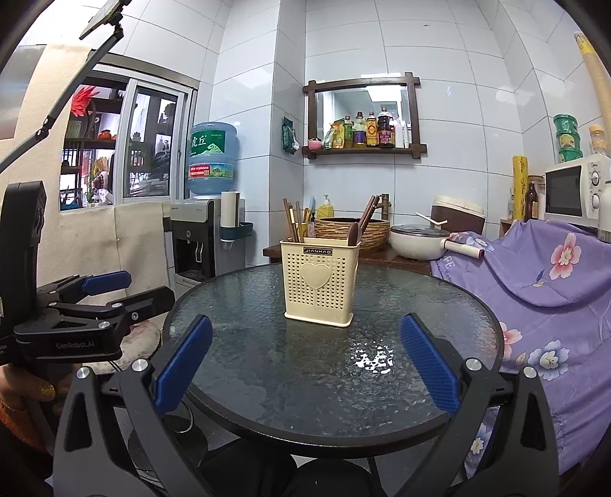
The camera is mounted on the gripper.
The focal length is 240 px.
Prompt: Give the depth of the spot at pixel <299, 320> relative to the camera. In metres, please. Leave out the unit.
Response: 0.456

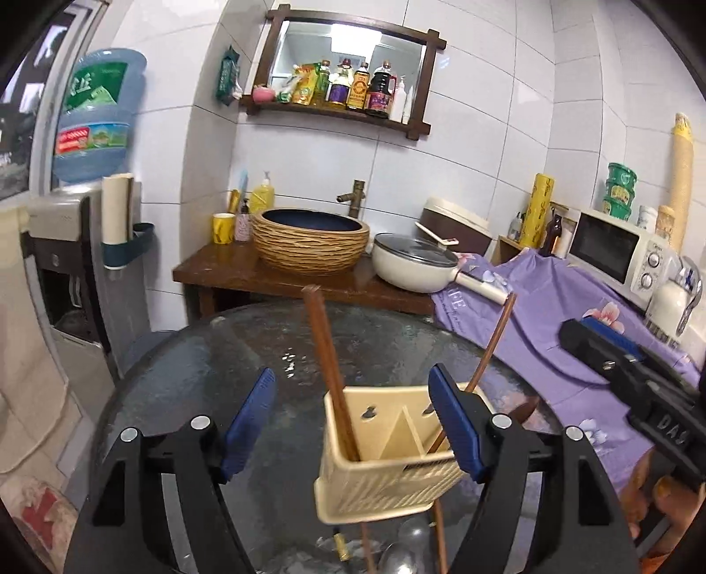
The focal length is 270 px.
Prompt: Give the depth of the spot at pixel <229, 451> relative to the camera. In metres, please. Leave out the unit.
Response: 0.069

